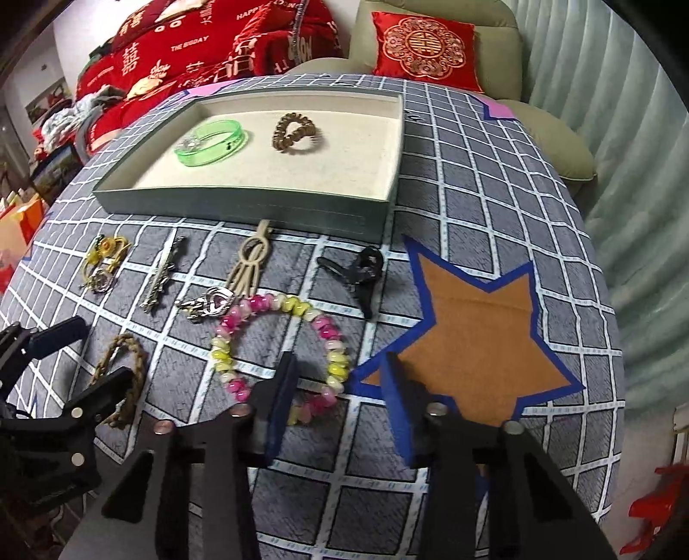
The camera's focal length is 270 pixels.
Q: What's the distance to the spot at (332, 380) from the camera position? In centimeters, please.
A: 12.0 cm
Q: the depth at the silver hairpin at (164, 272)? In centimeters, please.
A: 15.2 cm
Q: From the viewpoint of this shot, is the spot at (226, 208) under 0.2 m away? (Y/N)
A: Y
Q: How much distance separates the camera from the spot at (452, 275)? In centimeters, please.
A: 15.4 cm
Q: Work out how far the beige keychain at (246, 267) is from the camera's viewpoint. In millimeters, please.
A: 155 mm
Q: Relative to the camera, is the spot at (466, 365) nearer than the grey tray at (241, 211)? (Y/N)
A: Y
